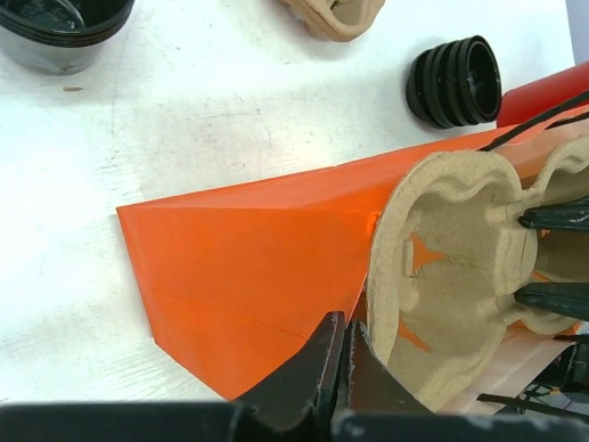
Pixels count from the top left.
In this wrist-cam shot, is the lidless black cup at (455, 83) on the left or the right side of the fingers? right
Question for the scene: gripper goes 60 centimetres ahead in its facing direction — is the lidless black cup at (455, 83) still beyond it? No
